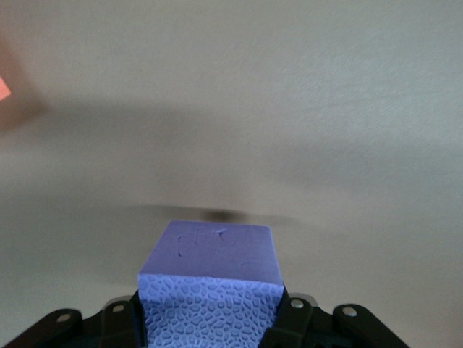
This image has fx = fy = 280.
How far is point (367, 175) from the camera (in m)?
0.20
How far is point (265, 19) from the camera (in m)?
0.18
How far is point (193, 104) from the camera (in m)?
0.19
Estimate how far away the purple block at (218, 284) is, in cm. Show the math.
Physical size ~ 6.0 cm
Edges: (139, 283), (283, 285)
Size in pixels = sqrt((283 - 139)**2 + (285 - 283)**2) = 144 px
Distance = focal length * physical size / size in pixels = 280 * 6.0 / 144 = 11.7 cm
